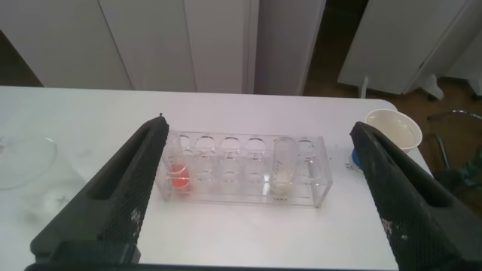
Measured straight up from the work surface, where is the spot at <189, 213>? Its height is 0 millimeters.
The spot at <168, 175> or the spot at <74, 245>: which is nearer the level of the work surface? It's the spot at <168, 175>.
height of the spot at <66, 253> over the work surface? It's 282 millimeters up.
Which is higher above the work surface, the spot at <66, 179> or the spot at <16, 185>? The spot at <16, 185> is higher.
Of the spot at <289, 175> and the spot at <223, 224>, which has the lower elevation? It's the spot at <223, 224>.
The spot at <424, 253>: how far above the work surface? It's 269 millimeters up.
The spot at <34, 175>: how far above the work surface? It's 93 millimeters up.
